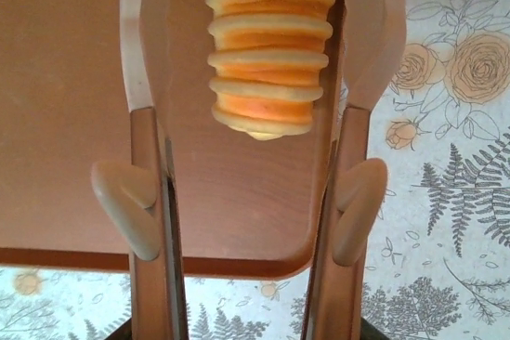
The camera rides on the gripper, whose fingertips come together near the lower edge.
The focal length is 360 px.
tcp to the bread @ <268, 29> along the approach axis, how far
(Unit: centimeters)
12.5 centimeters

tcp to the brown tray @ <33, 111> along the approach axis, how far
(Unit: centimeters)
16.3 centimeters

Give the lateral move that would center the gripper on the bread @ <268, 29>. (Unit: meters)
right: 0.013 meters

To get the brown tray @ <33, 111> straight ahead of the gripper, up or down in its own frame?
up

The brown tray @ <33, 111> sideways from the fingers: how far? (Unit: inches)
left: 5.2 inches

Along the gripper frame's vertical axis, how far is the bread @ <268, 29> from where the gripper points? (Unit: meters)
up: 0.071 meters

